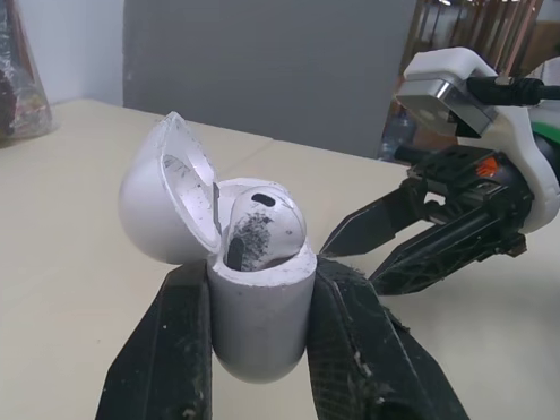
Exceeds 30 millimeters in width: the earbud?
no
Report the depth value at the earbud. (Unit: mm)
around 80 millimeters
